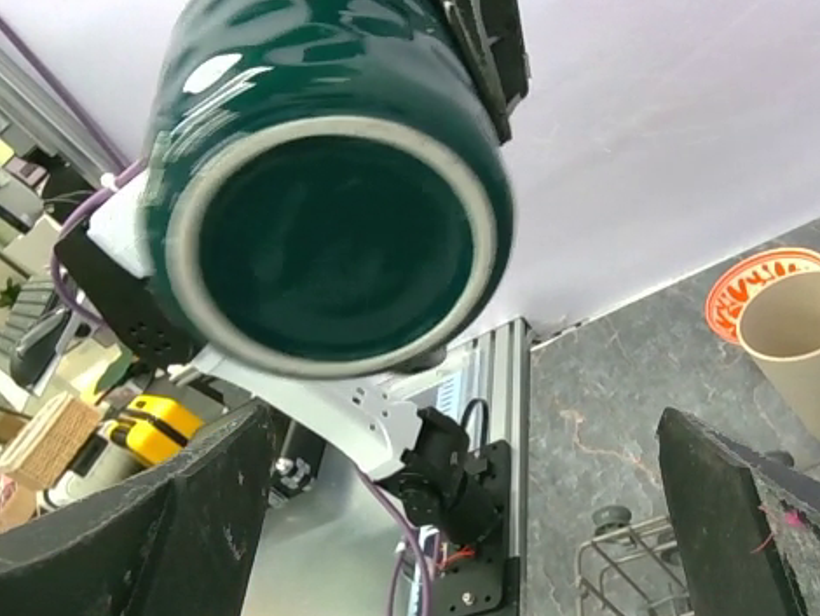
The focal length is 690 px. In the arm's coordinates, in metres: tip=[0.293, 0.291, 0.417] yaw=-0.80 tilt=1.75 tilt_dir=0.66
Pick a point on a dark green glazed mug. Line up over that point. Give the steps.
Dark green glazed mug: pixel (328, 210)
Spot straight below the gripper: below the image
Gap right in the image ≈ -0.005 m
Gap up in the image ≈ 0.027 m
Image right, in the arm's axes = (cos(yaw), sin(yaw)) = (cos(-0.80), sin(-0.80)) = (0.697, -0.717)
Image up, in the arm's axes = (-sin(yaw), cos(yaw)) = (0.717, 0.697)
Move = gap right × image right + gap up × image up = -0.005 × (0.697, -0.717) + 0.027 × (0.717, 0.697) = (0.016, 0.022) m
Goal = tip + move = (0.293, 0.291) + (0.016, 0.022) = (0.309, 0.313) m
Distance to move = √(0.016² + 0.022²) = 0.027 m
Already lined up (within 0.02 m)? 0.027 ≥ 0.02, so no
